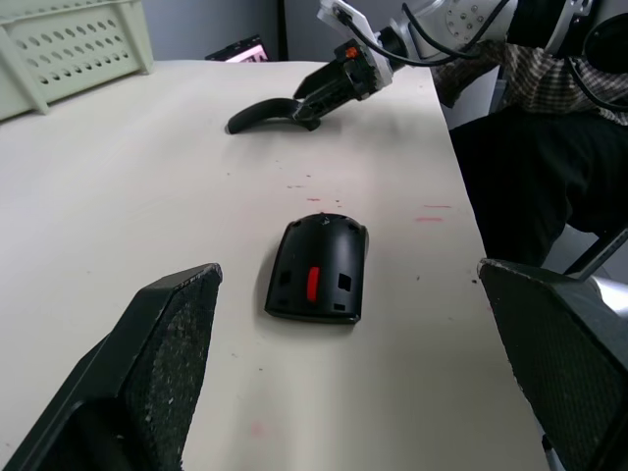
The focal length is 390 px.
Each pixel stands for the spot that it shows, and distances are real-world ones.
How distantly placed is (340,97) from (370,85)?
3.5 cm

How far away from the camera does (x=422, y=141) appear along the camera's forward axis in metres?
0.419

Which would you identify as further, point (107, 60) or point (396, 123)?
point (107, 60)

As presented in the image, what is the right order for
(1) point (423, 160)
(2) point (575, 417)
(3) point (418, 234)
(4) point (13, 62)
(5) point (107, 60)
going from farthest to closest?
(5) point (107, 60) > (4) point (13, 62) > (1) point (423, 160) > (3) point (418, 234) > (2) point (575, 417)

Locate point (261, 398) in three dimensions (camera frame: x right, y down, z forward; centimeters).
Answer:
(-2.7, 8.1, 19.2)

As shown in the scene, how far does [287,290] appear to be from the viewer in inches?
8.84

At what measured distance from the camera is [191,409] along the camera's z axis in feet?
0.258

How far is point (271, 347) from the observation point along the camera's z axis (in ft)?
0.712

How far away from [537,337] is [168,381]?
0.071 metres

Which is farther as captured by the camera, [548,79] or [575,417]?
[548,79]

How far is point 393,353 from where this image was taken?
21.0 centimetres

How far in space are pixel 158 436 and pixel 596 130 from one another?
38.73 inches

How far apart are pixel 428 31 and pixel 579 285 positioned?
14.63 inches

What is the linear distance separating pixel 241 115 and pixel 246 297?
28.1 cm

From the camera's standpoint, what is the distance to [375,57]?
38.9 centimetres

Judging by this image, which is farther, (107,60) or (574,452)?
(107,60)

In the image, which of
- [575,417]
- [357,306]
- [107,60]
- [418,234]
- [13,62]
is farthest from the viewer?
[107,60]

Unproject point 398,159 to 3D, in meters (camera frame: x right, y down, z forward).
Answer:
(0.083, -0.078, 0.390)

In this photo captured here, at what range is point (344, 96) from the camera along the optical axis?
0.427 meters

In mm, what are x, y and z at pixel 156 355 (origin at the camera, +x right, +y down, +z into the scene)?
(-27, 20, 64)

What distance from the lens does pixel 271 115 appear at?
45.5 centimetres

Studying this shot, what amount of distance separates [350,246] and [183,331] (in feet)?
0.595

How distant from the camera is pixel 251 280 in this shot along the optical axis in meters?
0.263
